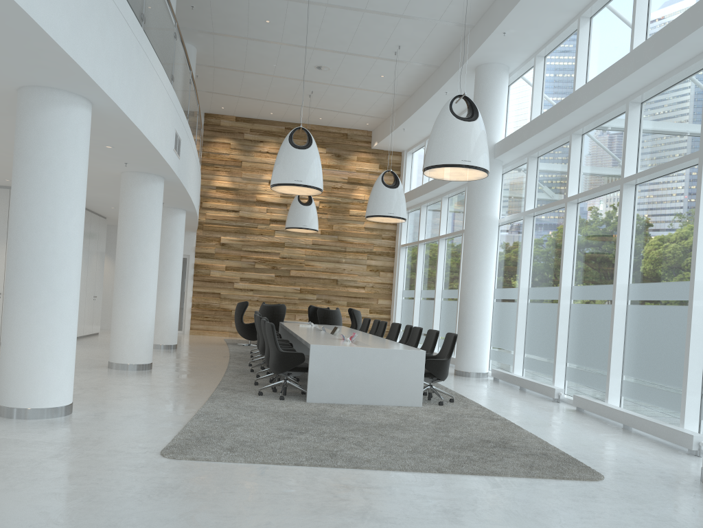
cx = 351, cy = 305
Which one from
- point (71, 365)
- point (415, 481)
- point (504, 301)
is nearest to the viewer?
point (415, 481)

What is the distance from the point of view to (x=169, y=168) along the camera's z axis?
9.03 meters

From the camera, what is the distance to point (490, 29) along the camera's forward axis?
10.7 metres

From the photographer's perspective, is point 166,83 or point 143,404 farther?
point 166,83

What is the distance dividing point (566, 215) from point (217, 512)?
7870mm

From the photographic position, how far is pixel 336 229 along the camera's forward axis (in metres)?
19.0

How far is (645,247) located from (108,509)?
6.97 meters

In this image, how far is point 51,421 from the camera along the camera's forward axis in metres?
5.66

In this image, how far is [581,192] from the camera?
9.25m

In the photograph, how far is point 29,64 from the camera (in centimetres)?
510

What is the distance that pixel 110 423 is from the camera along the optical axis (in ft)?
18.9

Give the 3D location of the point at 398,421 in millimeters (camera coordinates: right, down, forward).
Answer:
(521, 1279, 6751)

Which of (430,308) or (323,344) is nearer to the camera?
(323,344)

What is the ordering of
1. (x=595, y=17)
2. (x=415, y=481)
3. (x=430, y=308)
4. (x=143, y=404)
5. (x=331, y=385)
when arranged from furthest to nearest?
(x=430, y=308) > (x=595, y=17) > (x=331, y=385) > (x=143, y=404) > (x=415, y=481)

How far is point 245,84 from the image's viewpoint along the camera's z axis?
51.5 ft

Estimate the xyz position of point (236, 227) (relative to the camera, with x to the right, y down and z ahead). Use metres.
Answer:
(-3.50, -2.38, 18.52)

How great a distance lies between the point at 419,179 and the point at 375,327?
22.6 ft

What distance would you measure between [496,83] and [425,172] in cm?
493

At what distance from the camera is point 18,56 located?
4.95 m

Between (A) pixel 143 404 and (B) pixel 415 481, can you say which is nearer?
(B) pixel 415 481

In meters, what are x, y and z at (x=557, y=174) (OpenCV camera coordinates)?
(3.53, -2.25, 10.46)

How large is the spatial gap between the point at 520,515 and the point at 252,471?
1.91 meters

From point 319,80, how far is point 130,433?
1176 centimetres
